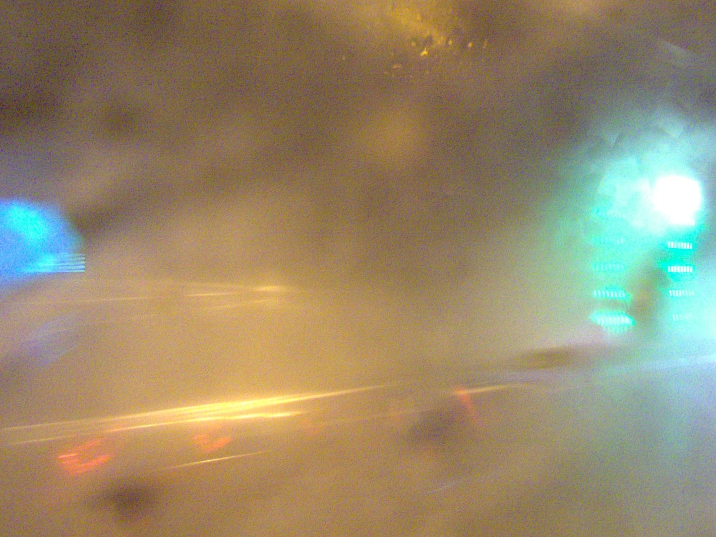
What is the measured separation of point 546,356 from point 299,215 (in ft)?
15.0

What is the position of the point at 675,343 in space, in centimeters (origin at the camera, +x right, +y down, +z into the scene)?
(675, 152, 1009)

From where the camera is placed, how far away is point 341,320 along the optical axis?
2.09m

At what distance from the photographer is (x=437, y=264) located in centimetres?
758

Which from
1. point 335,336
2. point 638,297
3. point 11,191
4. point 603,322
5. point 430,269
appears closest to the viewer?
point 335,336

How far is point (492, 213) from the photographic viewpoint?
320 inches

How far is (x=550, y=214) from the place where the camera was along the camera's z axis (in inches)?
344

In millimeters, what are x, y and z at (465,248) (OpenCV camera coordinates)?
(1723, -303, 7832)

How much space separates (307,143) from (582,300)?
5.78 meters

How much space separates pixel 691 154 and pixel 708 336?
3.77 m

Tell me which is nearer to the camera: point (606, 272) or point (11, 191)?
point (11, 191)

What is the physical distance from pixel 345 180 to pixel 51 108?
3370 mm

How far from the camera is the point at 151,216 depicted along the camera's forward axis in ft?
19.1

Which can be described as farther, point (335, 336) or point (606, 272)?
point (606, 272)

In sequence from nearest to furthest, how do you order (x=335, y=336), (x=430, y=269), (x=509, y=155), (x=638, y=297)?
(x=335, y=336) < (x=430, y=269) < (x=509, y=155) < (x=638, y=297)

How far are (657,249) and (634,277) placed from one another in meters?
0.76

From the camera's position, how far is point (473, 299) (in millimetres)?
7874

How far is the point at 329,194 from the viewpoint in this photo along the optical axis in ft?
22.3

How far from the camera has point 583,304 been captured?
9053 mm

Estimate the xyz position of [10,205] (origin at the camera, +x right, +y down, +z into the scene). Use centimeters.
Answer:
(-349, -61, 527)

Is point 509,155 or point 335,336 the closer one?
point 335,336

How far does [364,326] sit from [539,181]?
24.2 feet

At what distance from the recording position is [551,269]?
8.67m
